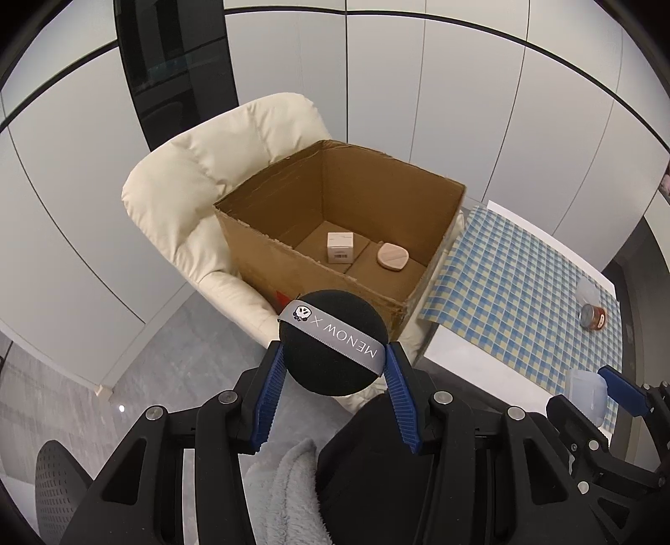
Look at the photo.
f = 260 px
How far is it from the point at (280, 310) over to the cardboard box at (268, 255)?
Roughly 143 mm.
The point at (171, 356) or the cardboard box at (268, 255), farther from camera?
The point at (171, 356).
Distance from camera: which is greater, the point at (307, 329) or the point at (371, 235)?
The point at (371, 235).
depth of the point at (438, 159)
Roughly 1188 mm.
